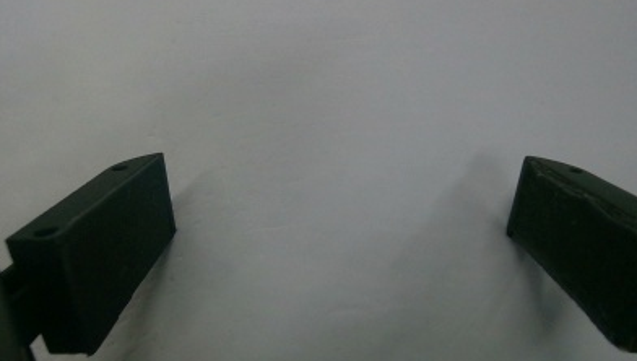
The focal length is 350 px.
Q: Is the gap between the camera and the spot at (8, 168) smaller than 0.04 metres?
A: No.
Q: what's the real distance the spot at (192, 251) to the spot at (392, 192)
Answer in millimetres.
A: 58 millimetres.
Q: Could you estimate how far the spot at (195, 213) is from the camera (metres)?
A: 0.099 metres.
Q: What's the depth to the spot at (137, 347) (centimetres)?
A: 8.6 centimetres.
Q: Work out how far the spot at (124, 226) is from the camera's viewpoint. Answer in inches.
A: 2.7 inches.
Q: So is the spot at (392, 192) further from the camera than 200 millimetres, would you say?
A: No.
